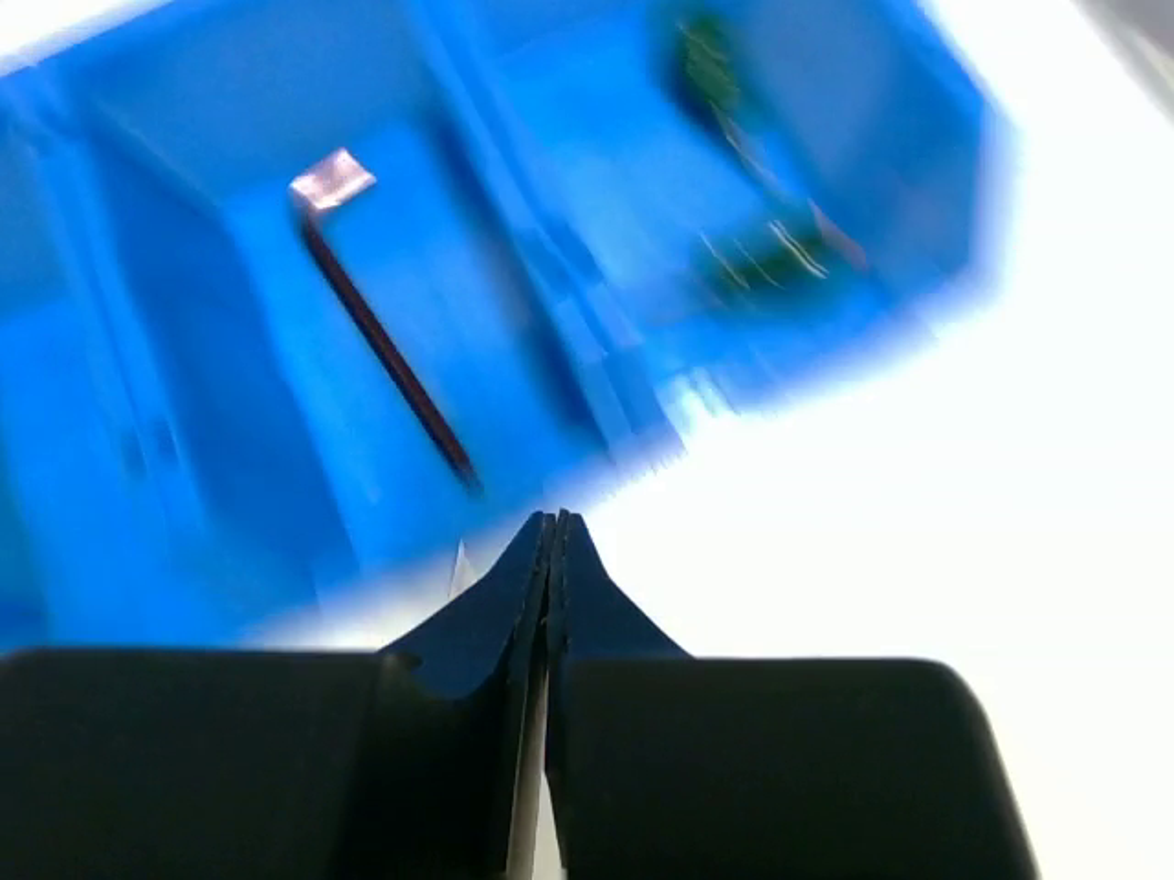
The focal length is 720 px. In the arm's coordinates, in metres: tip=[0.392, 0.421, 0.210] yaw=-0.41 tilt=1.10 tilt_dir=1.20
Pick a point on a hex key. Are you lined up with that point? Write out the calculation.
Hex key: at (386, 358)
Going straight down, the gripper lands at: (602, 571)
Error right in the image: about -0.107 m
Error up in the image: about 0.103 m
Image right, in the arm's axes = (cos(yaw), sin(yaw)) = (cos(-0.41), sin(-0.41)) = (0.917, -0.399)
Image up, in the arm's axes = (-sin(yaw), cos(yaw)) = (0.399, 0.917)
Move = error right * image right + error up * image up = -0.107 * (0.917, -0.399) + 0.103 * (0.399, 0.917) = (-0.057, 0.137) m
New position = tip + move = (0.392, 0.421) + (-0.057, 0.137) = (0.335, 0.558) m
Distance to move = sqrt((-0.057)^2 + 0.137^2) = 0.148 m
Lined up (within 0.02 m)? 0.148 >= 0.02, so no
